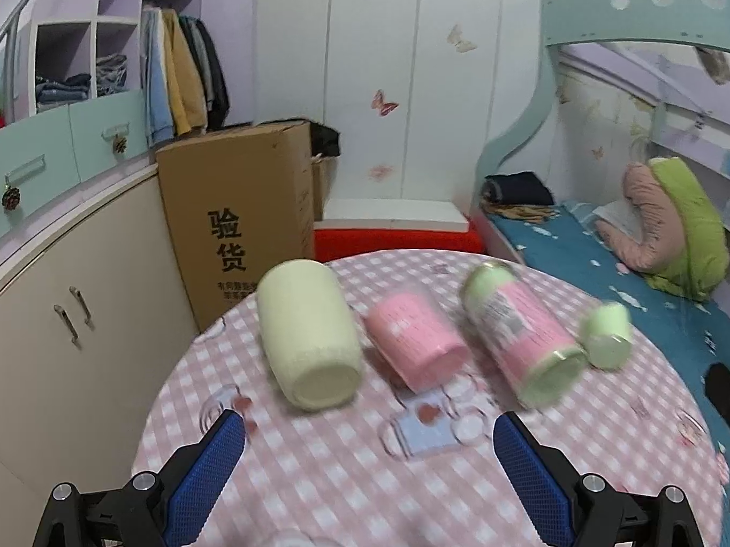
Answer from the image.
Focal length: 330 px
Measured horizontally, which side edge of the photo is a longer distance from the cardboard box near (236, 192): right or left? right
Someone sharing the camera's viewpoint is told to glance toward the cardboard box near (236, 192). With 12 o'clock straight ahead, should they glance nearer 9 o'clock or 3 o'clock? 9 o'clock
